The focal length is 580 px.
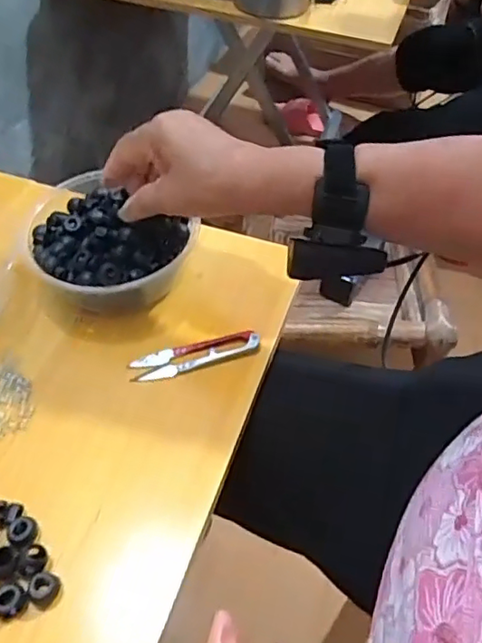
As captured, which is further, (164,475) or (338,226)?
(164,475)

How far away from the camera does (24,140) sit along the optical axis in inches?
40.58

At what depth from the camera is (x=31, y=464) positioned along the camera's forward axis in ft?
1.402

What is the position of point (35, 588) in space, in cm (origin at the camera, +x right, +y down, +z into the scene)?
(-11.8, 15.2, 37.4)

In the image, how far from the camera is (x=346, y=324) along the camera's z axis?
0.827 meters

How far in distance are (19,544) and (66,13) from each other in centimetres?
106.4

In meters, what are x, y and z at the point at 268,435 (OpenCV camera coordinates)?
(0.023, 0.085, 0.466)

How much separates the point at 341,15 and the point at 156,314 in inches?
25.14

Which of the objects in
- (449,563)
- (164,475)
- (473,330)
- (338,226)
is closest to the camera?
(449,563)

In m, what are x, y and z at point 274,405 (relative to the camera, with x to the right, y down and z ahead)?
(0.029, 0.063, 0.472)

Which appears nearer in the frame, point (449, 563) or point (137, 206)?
point (449, 563)

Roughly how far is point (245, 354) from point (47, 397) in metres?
0.151

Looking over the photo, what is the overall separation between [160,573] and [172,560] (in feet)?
0.034

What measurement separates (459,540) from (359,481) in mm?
147

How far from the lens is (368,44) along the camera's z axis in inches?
33.45

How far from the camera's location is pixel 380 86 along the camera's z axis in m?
1.386

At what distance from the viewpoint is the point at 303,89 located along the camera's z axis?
1450 mm

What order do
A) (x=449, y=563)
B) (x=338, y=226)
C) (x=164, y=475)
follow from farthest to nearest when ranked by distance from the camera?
(x=164, y=475) → (x=338, y=226) → (x=449, y=563)

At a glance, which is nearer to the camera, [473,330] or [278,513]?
[278,513]

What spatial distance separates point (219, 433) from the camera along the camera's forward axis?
45.9 cm

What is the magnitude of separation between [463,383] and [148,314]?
262 mm

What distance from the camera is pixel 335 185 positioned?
14.83 inches

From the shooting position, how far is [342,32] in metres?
0.828
